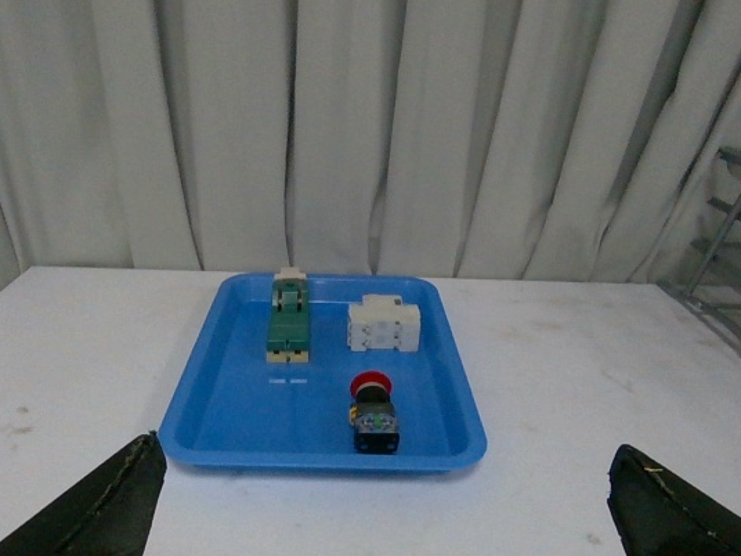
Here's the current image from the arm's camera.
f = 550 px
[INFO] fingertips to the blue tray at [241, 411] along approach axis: 33 cm.
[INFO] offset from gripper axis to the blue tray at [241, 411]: Left: 9 cm / down: 26 cm.
